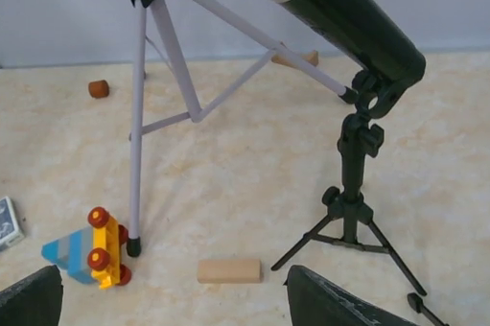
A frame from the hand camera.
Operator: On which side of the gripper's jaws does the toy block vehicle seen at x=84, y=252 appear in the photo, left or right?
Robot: Left
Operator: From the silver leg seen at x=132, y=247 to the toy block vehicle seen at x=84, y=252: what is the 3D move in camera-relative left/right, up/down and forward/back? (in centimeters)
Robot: Left 6.0 cm, down 0.5 cm and back 1.3 cm
